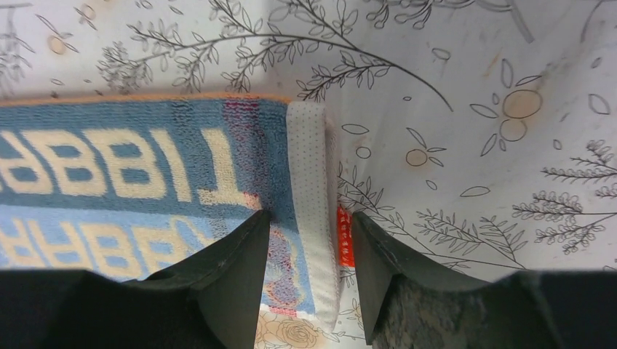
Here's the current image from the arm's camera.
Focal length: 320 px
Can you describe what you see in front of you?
A piece of mostly blue fabric with large cream lettering and a pale strip along one end lies on a white surface printed with leafy sprigs. My two dark gripper fingers reach in from the bottom, on either side of the pale strip. A small bit of red shows beside the strip.
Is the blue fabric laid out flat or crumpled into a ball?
Laid out flat
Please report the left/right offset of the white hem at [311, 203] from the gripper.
right: 0.1 cm
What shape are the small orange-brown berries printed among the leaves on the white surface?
Round
